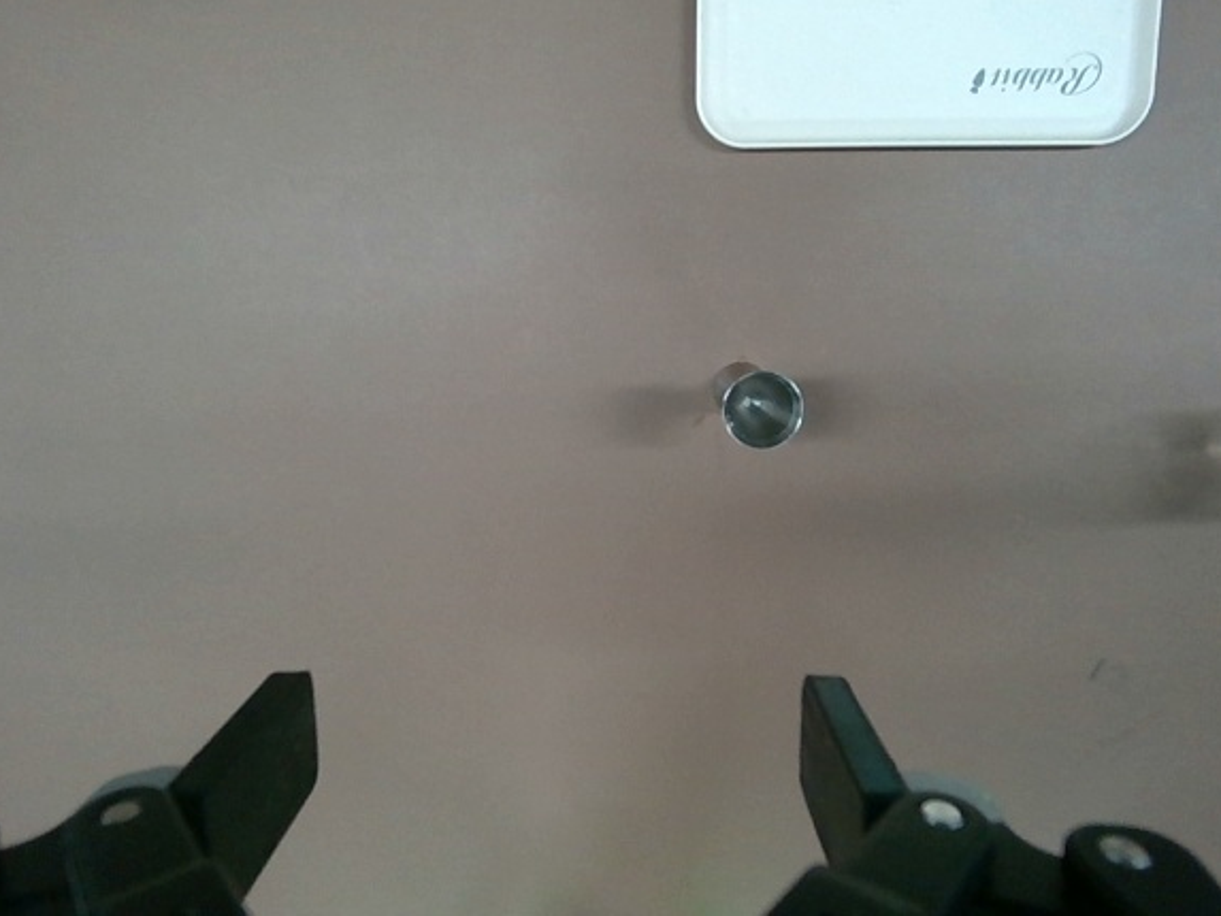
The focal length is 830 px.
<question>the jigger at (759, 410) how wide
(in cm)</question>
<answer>About 5.1 cm, judging by the image.</answer>
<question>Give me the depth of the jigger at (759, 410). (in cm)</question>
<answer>It's 50.0 cm away.</answer>
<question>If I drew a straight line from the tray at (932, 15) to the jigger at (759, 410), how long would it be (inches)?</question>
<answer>Approximately 12.1 in.</answer>
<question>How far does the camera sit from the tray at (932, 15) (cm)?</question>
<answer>Somewhere near 56.3 cm.</answer>
